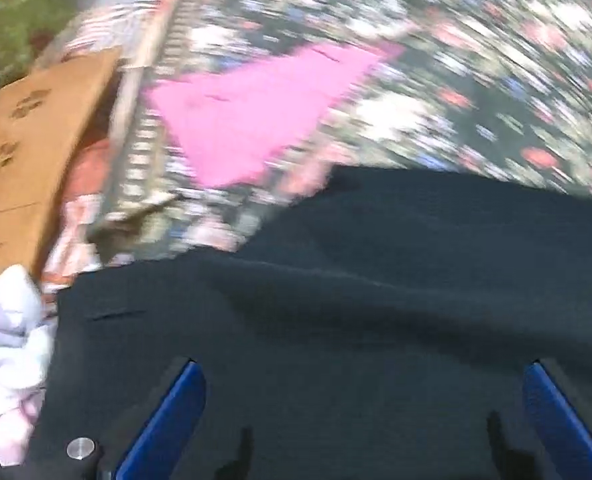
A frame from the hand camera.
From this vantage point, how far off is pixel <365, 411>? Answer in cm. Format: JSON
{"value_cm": 15.8}

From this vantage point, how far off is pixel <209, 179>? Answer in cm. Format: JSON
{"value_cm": 38.1}

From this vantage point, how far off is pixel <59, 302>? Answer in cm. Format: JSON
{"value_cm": 27.5}

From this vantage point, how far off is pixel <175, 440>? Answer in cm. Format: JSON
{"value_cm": 9.3}

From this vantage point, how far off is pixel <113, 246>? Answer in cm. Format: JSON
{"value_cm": 36.1}

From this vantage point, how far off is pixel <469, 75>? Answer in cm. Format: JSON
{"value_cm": 31.9}

